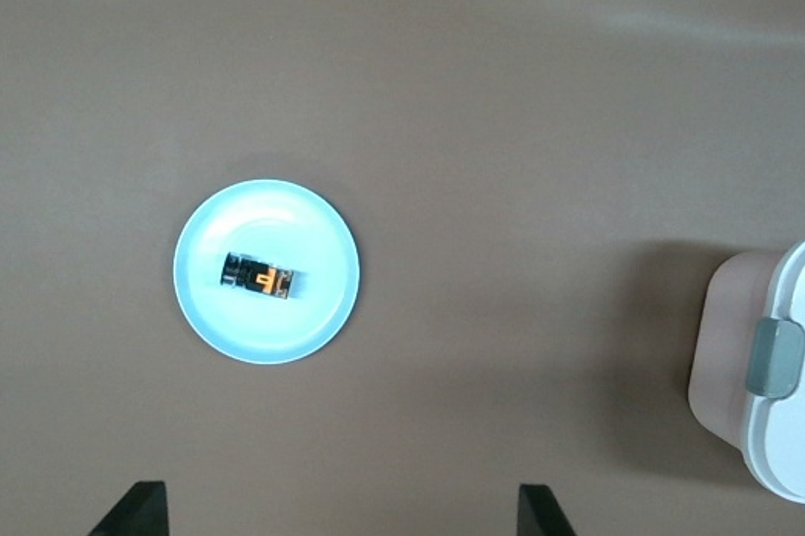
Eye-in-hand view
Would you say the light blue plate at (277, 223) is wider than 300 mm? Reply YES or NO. NO
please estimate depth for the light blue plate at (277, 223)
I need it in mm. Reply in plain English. I'd estimate 606 mm.
